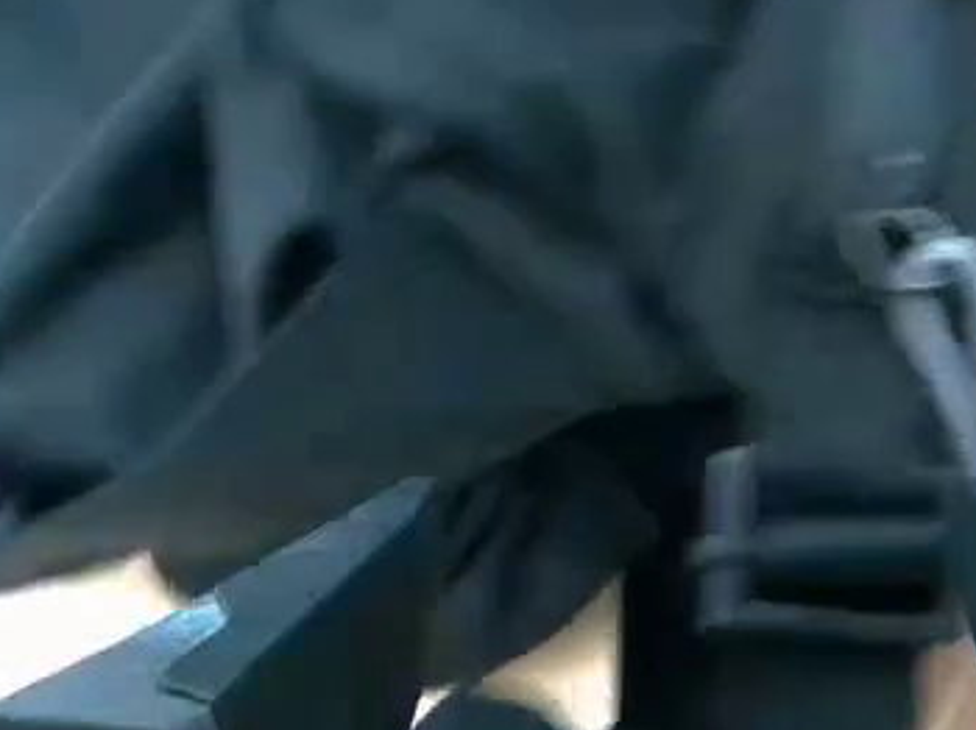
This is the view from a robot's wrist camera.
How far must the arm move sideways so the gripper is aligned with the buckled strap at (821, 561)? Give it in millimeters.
17 millimeters right
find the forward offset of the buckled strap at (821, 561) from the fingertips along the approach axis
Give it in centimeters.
1.1 centimeters
